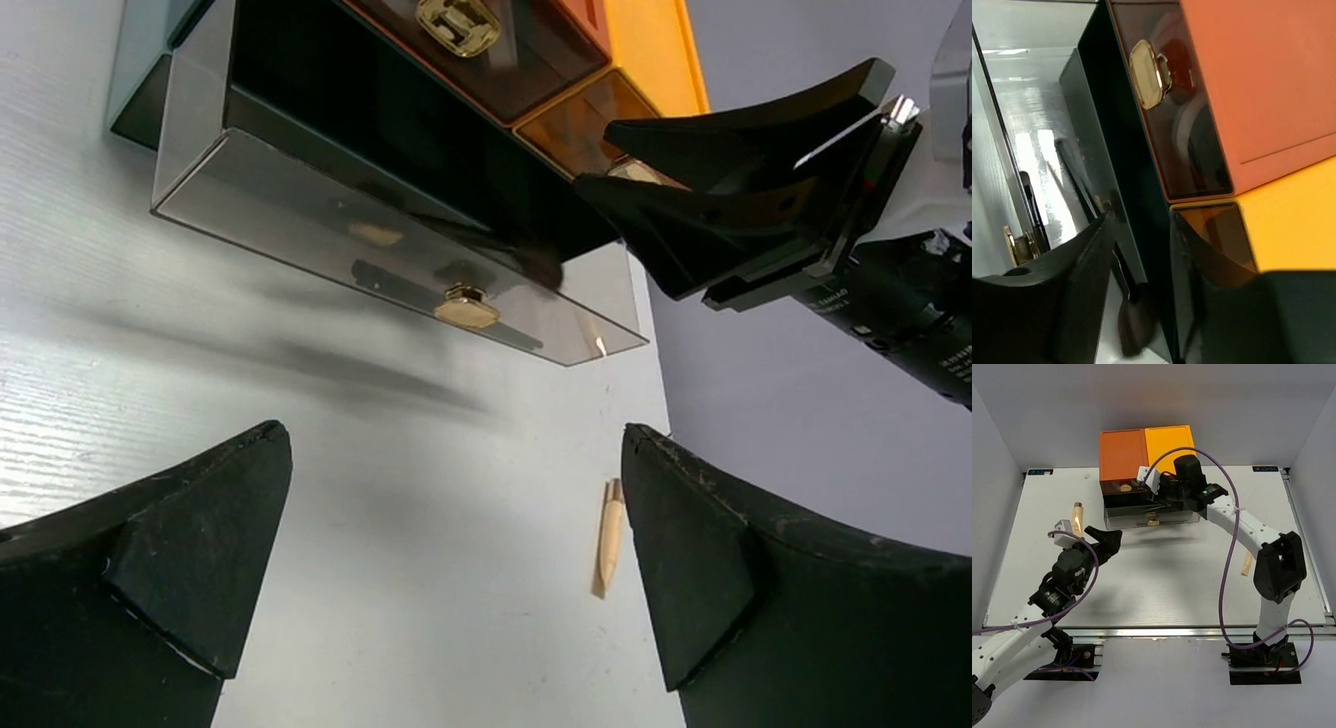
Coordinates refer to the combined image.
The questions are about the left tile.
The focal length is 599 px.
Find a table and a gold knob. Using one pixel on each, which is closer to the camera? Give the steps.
Table: at (452, 443), depth ~ 48.1 cm
Gold knob: at (465, 309), depth ~ 33.4 cm
Depths: 33.4 < 48.1
Closer: gold knob
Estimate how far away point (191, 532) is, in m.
0.098
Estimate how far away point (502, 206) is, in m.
0.454
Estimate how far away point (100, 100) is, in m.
0.336
